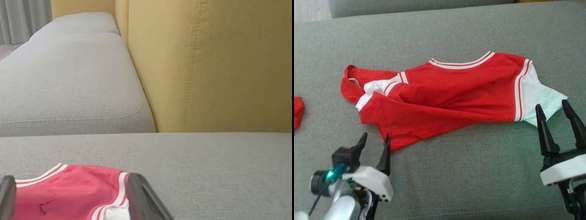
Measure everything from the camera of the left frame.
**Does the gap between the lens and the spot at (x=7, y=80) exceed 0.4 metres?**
yes

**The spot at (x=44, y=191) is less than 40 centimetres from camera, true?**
yes

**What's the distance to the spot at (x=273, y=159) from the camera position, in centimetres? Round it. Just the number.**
40

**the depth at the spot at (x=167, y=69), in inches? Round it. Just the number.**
25

